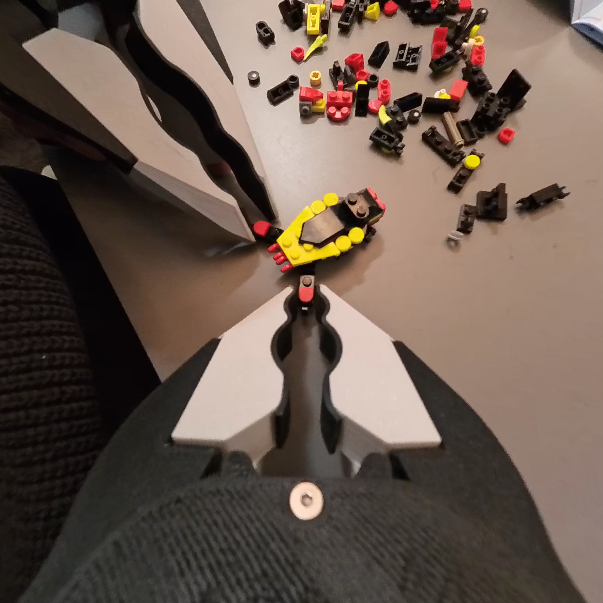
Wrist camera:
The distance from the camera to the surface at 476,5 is 19.6 cm.
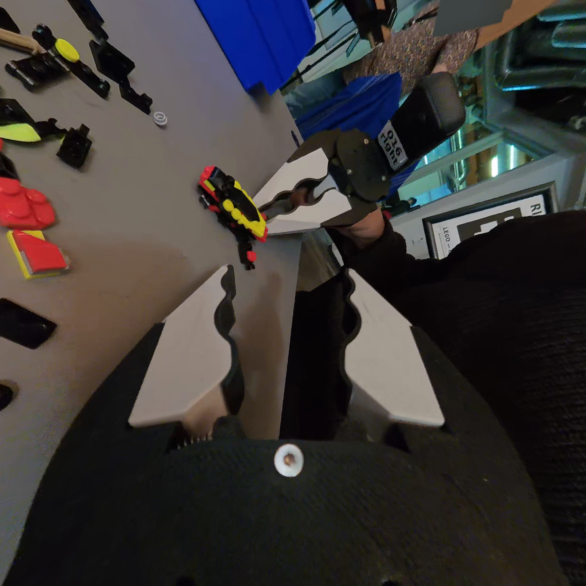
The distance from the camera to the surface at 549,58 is 246.5 cm.
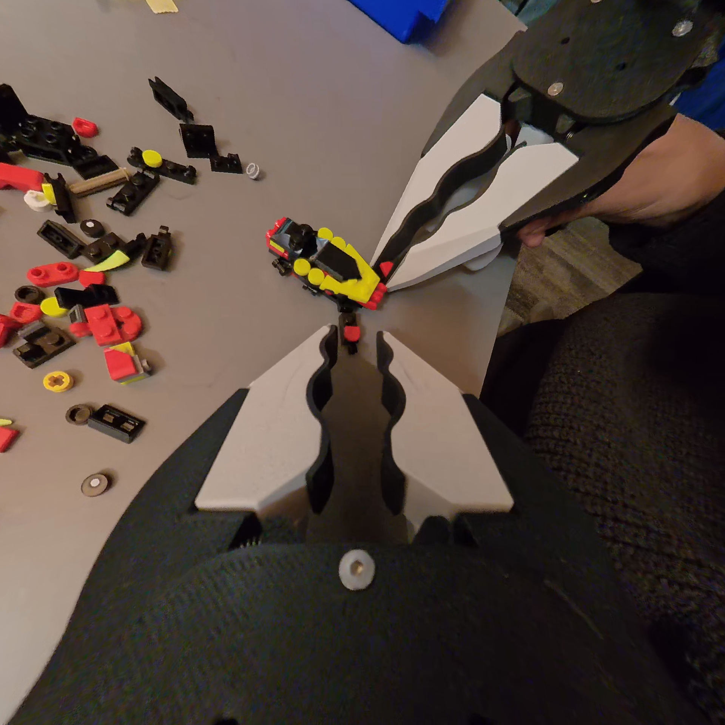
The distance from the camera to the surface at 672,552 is 10.8 cm.
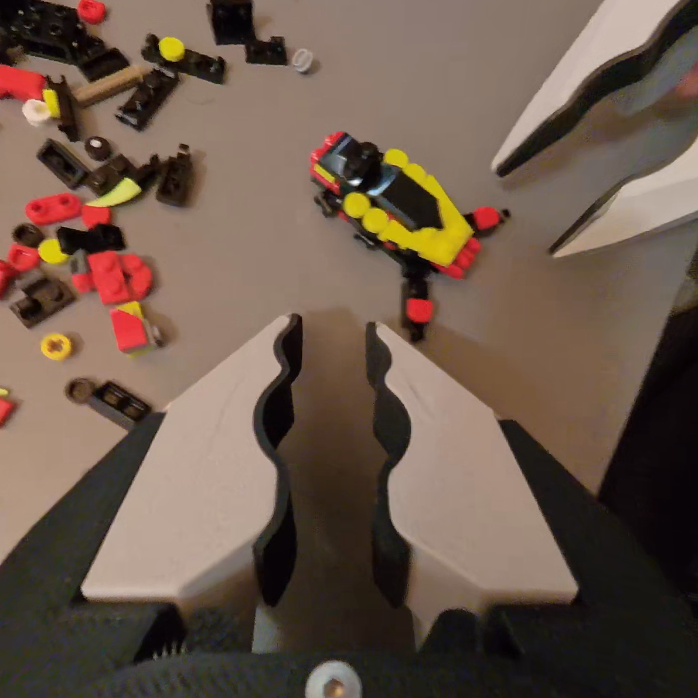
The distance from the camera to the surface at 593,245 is 15.0 cm.
